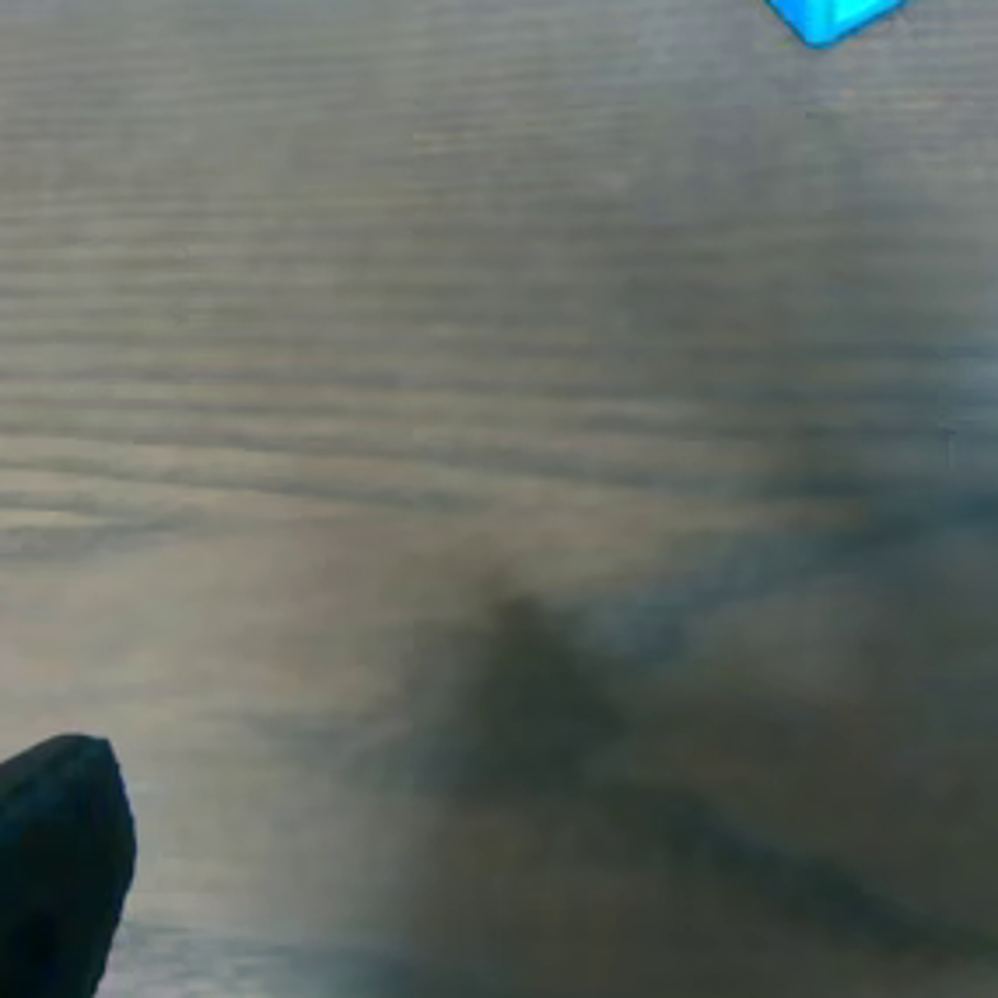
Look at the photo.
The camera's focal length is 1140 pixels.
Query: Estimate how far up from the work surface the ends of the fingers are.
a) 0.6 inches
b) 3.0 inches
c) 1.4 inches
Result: b
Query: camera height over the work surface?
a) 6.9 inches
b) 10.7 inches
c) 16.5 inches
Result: a
